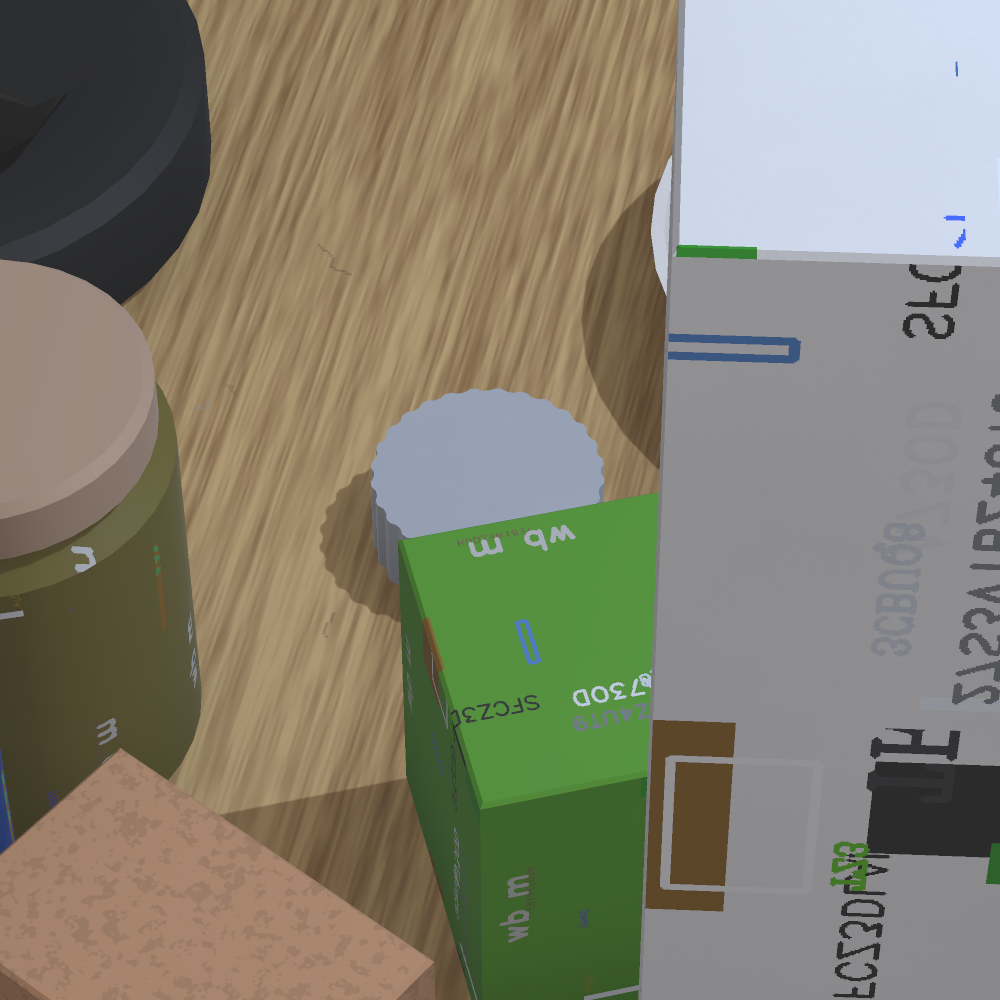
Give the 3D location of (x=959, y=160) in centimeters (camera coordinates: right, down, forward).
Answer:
(5.5, -4.0, 45.4)

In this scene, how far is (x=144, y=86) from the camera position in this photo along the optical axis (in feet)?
2.872

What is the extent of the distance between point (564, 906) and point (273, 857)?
0.272 ft

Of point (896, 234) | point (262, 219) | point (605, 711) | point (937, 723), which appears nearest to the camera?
point (896, 234)

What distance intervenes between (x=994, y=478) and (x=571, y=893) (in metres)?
0.258

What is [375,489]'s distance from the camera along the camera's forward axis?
813mm

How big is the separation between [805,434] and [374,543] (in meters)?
0.367

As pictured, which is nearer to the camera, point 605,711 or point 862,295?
point 862,295

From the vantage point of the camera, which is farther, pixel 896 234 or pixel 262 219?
pixel 262 219

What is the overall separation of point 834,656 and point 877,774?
2.6 centimetres

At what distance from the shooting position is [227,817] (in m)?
0.778

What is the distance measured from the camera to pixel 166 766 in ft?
2.538

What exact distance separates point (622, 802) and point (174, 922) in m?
0.095

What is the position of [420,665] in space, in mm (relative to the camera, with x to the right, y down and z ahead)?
(-15, 32, 731)

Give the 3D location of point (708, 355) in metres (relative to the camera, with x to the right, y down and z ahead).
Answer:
(0.025, -0.017, 0.457)

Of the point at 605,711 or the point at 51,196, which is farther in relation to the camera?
the point at 51,196

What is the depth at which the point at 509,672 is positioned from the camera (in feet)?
2.319

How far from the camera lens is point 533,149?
2.993ft

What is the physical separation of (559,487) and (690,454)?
34.3 centimetres

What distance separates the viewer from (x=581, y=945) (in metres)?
0.725

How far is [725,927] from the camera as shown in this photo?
0.543 m

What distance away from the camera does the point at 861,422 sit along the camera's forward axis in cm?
46.4

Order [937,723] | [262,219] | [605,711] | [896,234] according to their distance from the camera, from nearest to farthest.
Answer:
[896,234] < [937,723] < [605,711] < [262,219]
